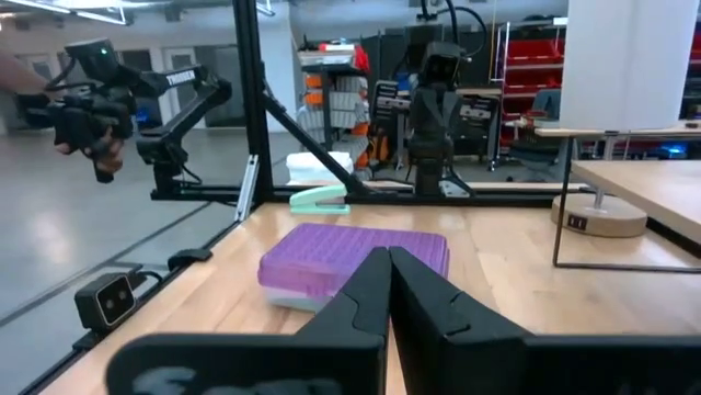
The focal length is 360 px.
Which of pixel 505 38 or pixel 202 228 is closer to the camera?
pixel 202 228

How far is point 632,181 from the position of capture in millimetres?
351

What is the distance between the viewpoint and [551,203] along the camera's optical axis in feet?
2.285

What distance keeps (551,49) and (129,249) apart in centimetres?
440.6

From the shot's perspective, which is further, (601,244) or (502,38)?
(502,38)

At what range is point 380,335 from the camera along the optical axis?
0.188 ft

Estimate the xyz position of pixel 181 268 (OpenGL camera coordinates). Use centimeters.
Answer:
(-24.6, -9.8, -51.1)

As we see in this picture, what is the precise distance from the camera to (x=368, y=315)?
0.211 ft

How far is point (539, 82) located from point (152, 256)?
408.9cm

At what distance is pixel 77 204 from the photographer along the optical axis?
3.400 metres

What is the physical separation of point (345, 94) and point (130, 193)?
8.521 feet

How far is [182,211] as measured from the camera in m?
3.189

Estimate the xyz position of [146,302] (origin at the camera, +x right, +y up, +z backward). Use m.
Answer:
(-0.251, -0.124, -0.430)

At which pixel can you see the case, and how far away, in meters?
(351,258), 0.396 meters

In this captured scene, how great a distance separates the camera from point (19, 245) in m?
2.566

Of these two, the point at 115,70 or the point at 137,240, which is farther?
the point at 137,240

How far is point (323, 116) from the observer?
8.713 feet

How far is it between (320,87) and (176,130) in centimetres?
198.1
